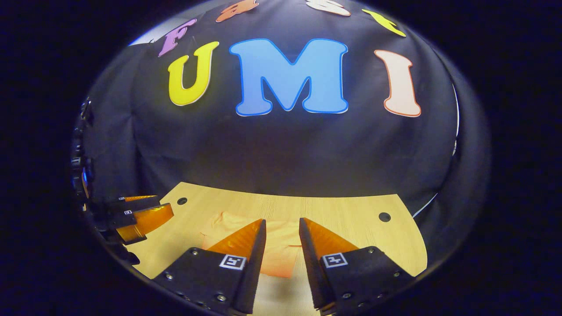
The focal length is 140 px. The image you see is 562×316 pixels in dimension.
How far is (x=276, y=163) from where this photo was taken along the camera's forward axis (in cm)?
50.4

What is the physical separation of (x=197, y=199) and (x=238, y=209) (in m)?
0.206

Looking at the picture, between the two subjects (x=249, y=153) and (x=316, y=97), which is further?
(x=249, y=153)

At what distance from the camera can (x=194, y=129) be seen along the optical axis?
47.7 cm

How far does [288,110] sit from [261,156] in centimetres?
20.5

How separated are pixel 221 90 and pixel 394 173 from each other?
737 mm

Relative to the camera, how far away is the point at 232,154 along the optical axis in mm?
510

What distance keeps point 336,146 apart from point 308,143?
95 millimetres

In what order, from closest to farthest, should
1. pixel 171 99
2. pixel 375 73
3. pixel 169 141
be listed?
pixel 375 73
pixel 171 99
pixel 169 141

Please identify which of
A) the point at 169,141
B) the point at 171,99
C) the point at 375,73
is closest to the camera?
the point at 375,73

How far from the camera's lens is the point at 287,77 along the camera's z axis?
349 mm

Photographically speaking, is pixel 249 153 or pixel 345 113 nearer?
pixel 345 113

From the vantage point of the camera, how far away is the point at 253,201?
53.3cm

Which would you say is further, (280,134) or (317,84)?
(280,134)

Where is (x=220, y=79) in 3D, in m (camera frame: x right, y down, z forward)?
(-0.208, -0.315, 0.367)

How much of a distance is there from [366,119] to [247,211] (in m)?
0.547

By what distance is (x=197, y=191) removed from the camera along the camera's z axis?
1.877ft

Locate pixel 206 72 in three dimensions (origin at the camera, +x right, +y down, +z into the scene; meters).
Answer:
(-0.270, -0.362, 0.354)

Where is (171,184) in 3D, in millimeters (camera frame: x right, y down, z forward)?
(-719, 166, 697)

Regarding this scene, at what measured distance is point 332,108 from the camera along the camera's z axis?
38.1cm

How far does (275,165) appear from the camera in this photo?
1.666 feet

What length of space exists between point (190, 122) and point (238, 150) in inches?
9.90

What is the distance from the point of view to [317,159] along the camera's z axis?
0.470 meters
